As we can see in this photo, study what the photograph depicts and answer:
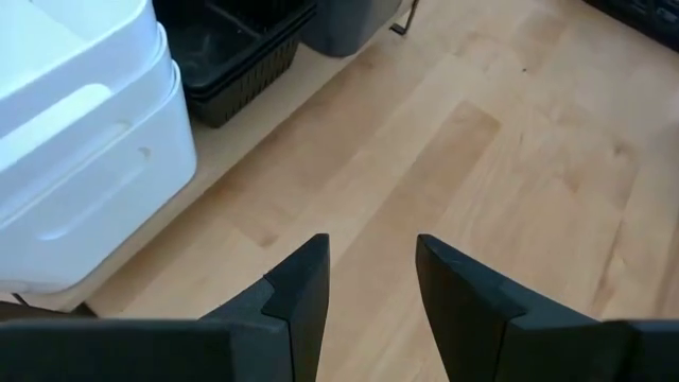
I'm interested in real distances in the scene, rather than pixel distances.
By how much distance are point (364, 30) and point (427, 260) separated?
0.778ft

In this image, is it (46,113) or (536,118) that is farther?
(536,118)

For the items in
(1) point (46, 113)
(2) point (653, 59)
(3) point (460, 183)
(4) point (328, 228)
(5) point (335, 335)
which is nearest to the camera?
(1) point (46, 113)

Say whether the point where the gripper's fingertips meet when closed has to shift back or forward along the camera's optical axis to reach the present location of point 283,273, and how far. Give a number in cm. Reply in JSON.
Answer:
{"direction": "back", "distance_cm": 3.1}

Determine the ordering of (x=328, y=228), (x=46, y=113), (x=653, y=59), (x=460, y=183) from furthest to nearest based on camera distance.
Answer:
(x=653, y=59) → (x=460, y=183) → (x=328, y=228) → (x=46, y=113)

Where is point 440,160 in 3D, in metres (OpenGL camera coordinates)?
(0.092, 0.032, -0.321)

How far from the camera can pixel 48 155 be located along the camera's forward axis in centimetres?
12.5

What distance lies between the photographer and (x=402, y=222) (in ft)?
0.95

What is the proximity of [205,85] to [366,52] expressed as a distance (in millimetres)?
228

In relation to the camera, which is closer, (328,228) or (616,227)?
(328,228)

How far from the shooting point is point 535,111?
364 millimetres

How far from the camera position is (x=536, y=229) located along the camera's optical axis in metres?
0.30

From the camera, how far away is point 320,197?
0.949ft

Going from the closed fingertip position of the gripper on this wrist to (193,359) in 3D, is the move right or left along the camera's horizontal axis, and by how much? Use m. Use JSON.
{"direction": "left", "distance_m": 0.026}

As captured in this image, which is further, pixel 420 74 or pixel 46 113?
pixel 420 74

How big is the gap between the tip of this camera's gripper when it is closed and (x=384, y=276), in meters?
0.17

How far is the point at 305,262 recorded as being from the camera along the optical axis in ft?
0.28

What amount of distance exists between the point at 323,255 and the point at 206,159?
0.18 meters

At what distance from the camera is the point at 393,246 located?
279 millimetres

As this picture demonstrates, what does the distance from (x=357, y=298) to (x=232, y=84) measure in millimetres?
171

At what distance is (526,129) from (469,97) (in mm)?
67

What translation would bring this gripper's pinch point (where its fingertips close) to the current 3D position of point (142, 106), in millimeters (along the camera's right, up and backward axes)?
(-98, 58, -41)

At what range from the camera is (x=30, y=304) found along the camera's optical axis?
0.18 m

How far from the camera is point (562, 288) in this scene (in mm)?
283

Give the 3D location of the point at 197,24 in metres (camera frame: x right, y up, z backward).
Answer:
(-0.126, 0.148, -0.296)

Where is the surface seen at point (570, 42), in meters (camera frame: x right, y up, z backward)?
(0.283, 0.188, -0.421)

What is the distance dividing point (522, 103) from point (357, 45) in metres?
0.20
